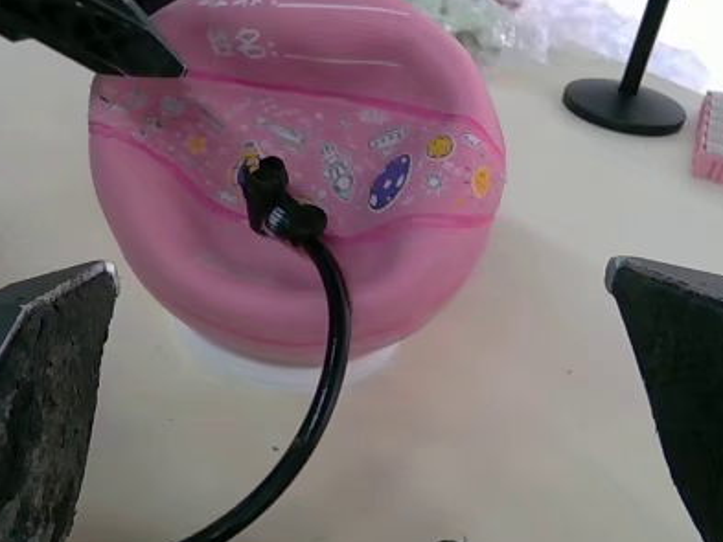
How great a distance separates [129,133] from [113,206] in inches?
1.20

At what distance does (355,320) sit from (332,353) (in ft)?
0.10

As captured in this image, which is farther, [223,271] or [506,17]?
[506,17]

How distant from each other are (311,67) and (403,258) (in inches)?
3.57

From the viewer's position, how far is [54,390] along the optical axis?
0.252 ft

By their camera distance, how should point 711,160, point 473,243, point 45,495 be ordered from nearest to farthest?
point 45,495 < point 473,243 < point 711,160

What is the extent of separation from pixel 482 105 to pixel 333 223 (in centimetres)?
6.7

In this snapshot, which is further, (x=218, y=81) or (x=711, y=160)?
(x=711, y=160)

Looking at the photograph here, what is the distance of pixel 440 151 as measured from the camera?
25.2 cm

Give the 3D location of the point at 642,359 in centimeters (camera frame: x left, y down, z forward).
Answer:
(-3.7, 1.2, 10.0)

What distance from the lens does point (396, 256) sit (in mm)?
249

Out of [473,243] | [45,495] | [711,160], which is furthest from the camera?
[711,160]

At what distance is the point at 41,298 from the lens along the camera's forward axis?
75 mm

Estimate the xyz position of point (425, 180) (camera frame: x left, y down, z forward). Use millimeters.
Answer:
(-22, -31, 250)

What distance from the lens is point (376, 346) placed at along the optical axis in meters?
0.26

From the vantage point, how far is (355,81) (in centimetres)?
27.8

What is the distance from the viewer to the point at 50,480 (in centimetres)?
7.5

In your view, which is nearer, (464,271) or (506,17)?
(464,271)

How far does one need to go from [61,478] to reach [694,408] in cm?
7.2

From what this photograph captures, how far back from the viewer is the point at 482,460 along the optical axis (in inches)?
11.44

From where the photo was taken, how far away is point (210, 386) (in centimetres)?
30.2

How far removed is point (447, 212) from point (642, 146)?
1.264ft

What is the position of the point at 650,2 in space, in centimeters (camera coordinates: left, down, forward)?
(-21.6, -20.1, 55.2)
